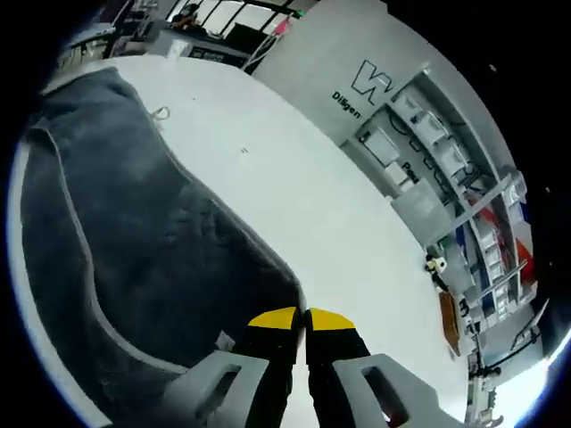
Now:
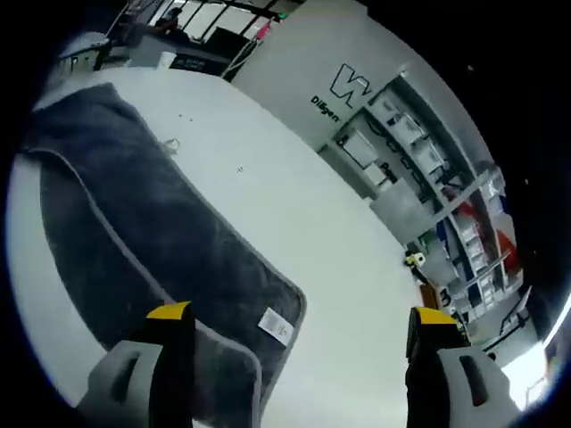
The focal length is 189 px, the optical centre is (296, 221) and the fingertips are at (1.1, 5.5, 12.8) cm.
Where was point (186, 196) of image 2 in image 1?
[162, 165]
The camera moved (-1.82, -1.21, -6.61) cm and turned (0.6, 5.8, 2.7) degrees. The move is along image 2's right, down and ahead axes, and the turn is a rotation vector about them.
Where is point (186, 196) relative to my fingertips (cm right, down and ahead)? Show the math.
In image 1: (162, 165)
Lens distortion: too large to triangulate
Estimated depth ≈ 24.2 cm
Right of the camera ≈ -16.2 cm
Down from the camera ≈ -3.7 cm
Offset = (right, down, depth) − fingertips = (-16.2, -3.7, 24.2) − (1.1, 5.5, 12.8) = (-17.3, -9.2, 11.4) cm
Is that point where the fingertips would close? no
